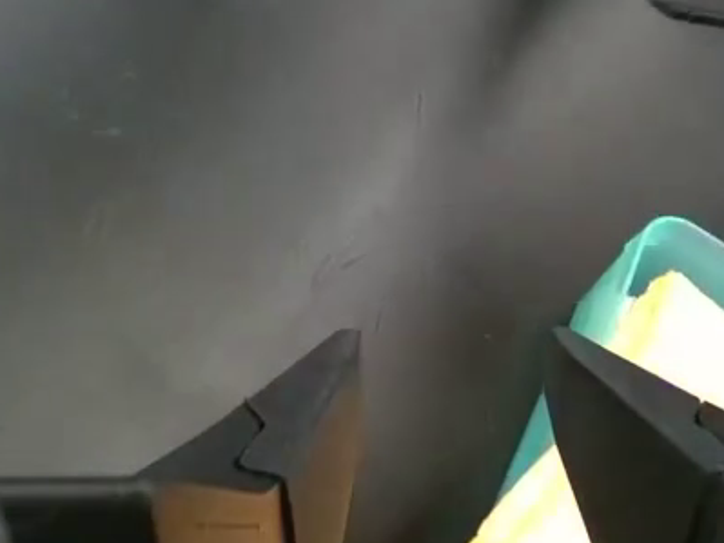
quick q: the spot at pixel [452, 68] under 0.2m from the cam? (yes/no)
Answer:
No
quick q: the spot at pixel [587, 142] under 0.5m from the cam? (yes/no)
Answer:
Yes
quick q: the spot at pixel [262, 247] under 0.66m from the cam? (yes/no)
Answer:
Yes
